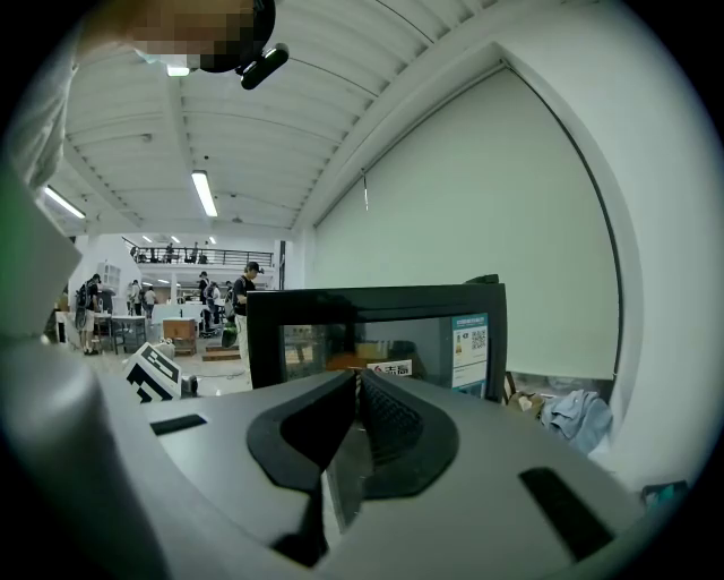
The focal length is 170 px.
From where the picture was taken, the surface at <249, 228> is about 3.32 metres away.
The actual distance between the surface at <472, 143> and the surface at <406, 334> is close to 1.33 metres.
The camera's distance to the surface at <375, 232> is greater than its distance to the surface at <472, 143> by 0.88 metres.
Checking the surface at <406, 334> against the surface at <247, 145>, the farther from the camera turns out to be the surface at <247, 145>.
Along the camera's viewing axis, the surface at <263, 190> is 2.42 metres out.
